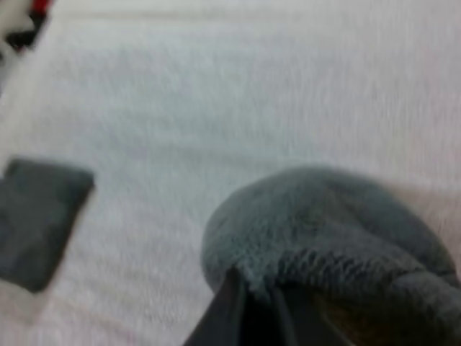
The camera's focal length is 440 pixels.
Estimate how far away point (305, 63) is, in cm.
49.1
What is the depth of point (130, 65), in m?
0.57
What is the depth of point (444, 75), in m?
0.44
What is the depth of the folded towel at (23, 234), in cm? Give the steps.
Real span: about 14.0 cm
Opposite edges: (4, 279), (54, 164)
Apparent span = sqrt((54 - 4)^2 + (279 - 164)^2) = 125 px
Depth = focal length * real span / apparent span = 440 * 14.0 / 125 = 49.3 cm
